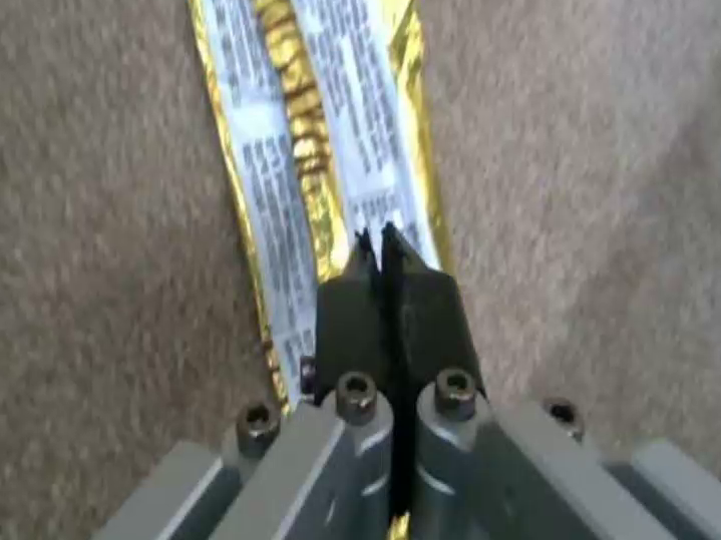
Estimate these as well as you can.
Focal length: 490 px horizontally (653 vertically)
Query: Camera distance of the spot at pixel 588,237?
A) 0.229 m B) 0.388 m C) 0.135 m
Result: A) 0.229 m
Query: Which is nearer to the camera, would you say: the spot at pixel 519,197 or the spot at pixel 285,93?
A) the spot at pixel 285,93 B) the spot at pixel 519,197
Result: A) the spot at pixel 285,93
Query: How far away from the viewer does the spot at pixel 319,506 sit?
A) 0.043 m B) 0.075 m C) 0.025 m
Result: B) 0.075 m
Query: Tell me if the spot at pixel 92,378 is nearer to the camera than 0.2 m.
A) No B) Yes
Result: B) Yes
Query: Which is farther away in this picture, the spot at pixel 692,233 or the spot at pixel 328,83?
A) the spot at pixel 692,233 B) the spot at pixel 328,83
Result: A) the spot at pixel 692,233
